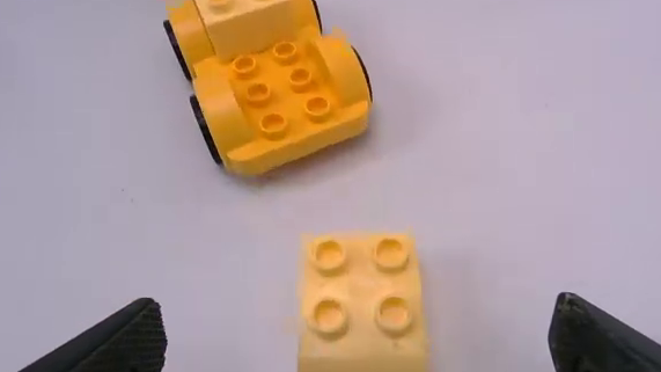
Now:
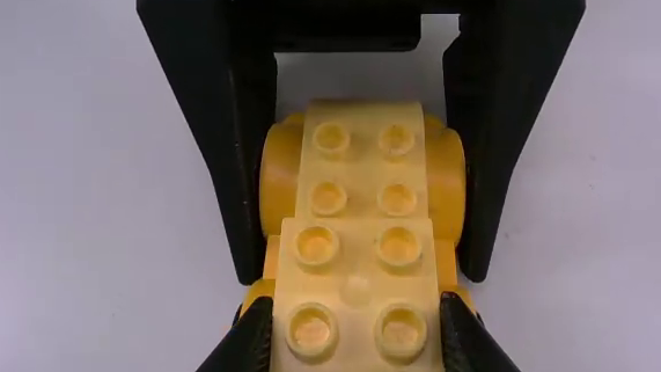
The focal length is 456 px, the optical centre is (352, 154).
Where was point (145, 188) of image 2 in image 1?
[65, 99]
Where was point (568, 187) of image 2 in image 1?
[374, 26]
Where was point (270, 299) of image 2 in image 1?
on the gripper
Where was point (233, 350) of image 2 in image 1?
on the gripper
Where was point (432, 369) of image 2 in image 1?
moved
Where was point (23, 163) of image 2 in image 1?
out of view
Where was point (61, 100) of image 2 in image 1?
out of view
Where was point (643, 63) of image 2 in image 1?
out of view
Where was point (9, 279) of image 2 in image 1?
out of view
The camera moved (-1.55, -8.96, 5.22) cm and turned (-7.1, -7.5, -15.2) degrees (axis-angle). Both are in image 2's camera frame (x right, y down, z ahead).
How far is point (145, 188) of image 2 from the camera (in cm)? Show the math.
In image 1: (65, 99)
Lens distortion: small
With the camera's turn undone = (65, 99) rotated by (7.1, 7.5, 15.2) degrees = (165, -17)
Parallax in y = -17 - 188 = -205 px
Pixels from centre = -17 - 154 = -171 px
Depth = (focal length * move down - pixels from centre * move ahead) / parallax = (456 * (-8.96) - (-171) * 5.22) / (-205) = (-4085.76 - (-892.62)) / (-205) = -3193.14 / (-205) = 15.6 cm
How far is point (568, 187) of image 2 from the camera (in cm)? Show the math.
In image 1: (374, 26)
Lens distortion: small
With the camera's turn undone = (374, 26) rotated by (7.1, 7.5, 15.2) degrees = (479, -21)
Parallax in y = -21 - 187 = -208 px
Pixels from centre = -21 - 154 = -175 px
Depth = (focal length * move down - pixels from centre * move ahead) / parallax = (456 * (-8.96) - (-175) * 5.22) / (-208) = (-4085.76 - (-913.5)) / (-208) = -3172.26 / (-208) = 15.3 cm
